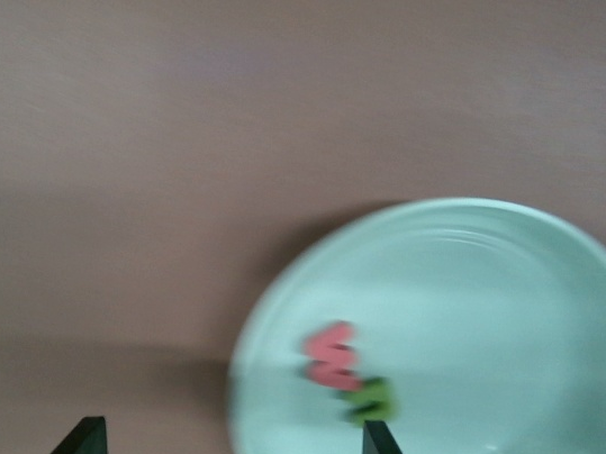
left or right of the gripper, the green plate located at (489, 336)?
right
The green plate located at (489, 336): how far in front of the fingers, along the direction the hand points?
5.9 centimeters
